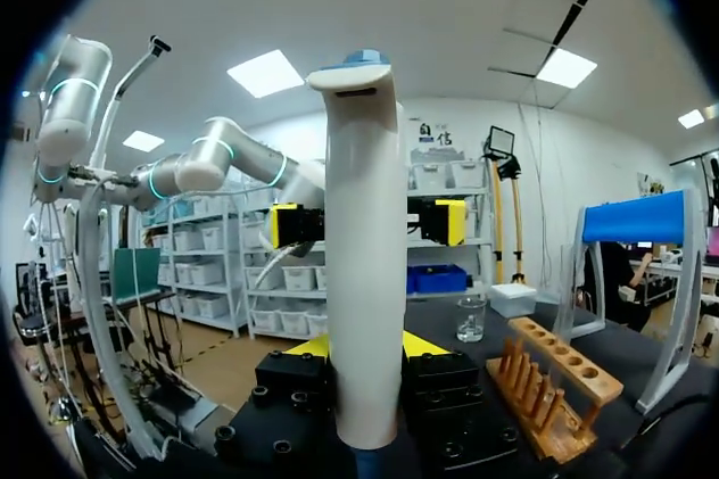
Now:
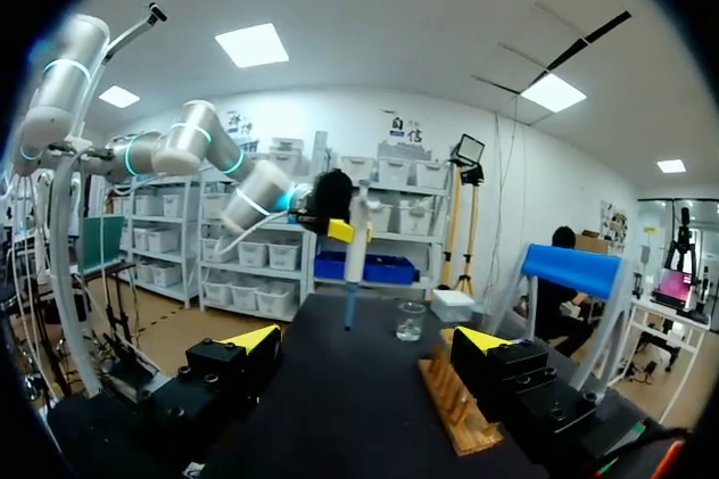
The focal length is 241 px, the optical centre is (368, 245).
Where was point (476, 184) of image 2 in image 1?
[514, 177]
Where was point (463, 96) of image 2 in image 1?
[483, 90]
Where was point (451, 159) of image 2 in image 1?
[484, 155]
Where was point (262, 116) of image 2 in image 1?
[290, 143]
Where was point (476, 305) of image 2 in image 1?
[538, 294]
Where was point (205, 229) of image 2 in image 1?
[248, 258]
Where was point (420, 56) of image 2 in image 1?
[431, 57]
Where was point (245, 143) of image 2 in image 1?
hidden
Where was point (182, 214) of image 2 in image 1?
[223, 245]
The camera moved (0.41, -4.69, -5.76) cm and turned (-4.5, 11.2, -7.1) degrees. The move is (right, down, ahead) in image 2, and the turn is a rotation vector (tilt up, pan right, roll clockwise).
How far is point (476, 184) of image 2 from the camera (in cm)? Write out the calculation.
Match in image 1: (514, 177)
Lens distortion: too large to triangulate
Depth ≈ 207.1 cm
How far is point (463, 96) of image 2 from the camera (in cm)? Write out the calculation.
Match in image 1: (483, 90)
Lens distortion: too large to triangulate
Depth ≈ 224.5 cm
